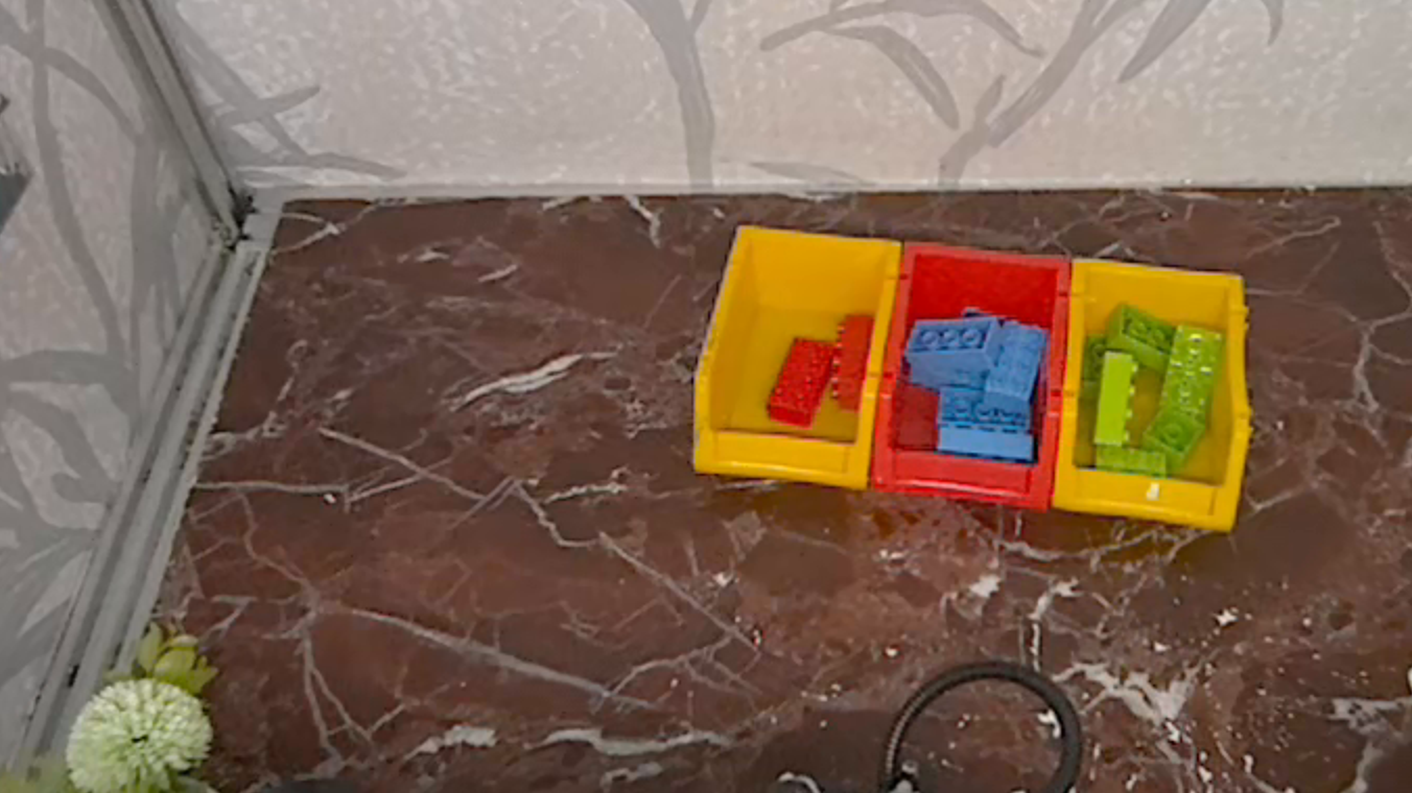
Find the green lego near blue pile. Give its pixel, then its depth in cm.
(1191, 372), 109.0 cm
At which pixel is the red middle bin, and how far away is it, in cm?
(943, 278), 107.6 cm
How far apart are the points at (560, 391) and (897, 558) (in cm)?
28.2
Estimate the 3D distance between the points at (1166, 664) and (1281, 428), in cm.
21.2
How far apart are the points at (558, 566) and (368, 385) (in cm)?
22.2
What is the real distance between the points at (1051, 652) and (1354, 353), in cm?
34.3
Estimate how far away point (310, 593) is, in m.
1.008
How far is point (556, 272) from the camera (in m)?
1.192
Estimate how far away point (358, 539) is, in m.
1.033
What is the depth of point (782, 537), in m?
1.034
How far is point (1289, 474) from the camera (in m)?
1.065
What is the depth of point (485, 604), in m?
1.003
